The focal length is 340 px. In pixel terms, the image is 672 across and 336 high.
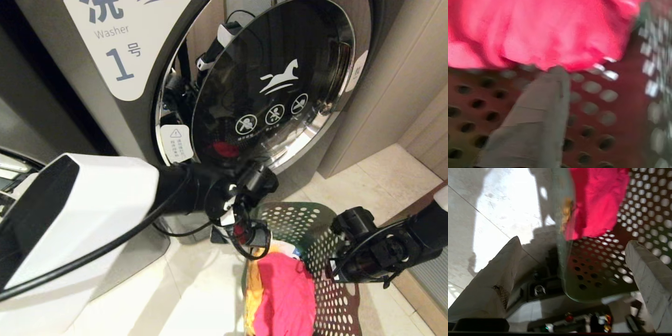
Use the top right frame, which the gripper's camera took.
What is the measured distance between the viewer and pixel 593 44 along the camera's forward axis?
1.117 feet

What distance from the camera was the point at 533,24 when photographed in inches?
12.74

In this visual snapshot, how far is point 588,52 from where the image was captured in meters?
0.342

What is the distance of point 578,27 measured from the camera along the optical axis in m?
0.325

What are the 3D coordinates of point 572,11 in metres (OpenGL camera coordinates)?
(0.012, 0.065, -0.313)

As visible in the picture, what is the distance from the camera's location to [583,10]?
0.314 m

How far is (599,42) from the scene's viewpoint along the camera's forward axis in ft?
1.114

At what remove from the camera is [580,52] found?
0.341m

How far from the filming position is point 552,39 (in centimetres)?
33.3

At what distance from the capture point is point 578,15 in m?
0.316
